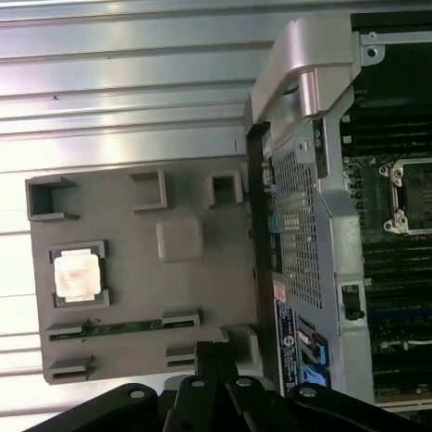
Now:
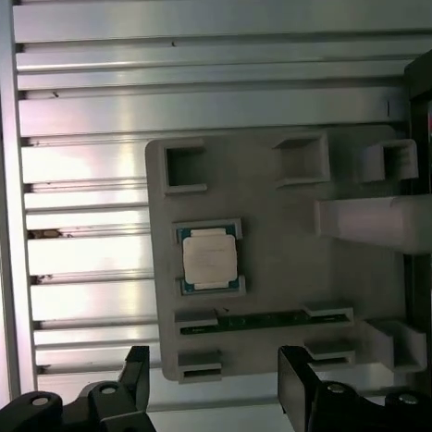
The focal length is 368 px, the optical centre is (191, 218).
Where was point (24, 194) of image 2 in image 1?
out of view
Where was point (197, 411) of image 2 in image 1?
hidden
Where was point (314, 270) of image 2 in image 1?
[173, 284]
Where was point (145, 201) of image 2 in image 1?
[29, 228]
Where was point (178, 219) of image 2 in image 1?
[53, 242]
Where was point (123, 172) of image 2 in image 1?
[11, 204]
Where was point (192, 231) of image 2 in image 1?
[63, 252]
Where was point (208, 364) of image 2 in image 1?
[75, 367]
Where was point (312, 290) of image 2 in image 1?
[172, 301]
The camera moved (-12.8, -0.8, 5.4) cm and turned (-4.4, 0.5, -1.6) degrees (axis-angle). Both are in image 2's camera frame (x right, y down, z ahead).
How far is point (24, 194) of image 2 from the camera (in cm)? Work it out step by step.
Same point in image 1: out of view, so can't triangulate
Depth ≈ 31.3 cm
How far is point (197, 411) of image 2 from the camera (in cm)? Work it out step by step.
Same point in image 1: hidden, so can't triangulate
Depth ≈ 32.6 cm
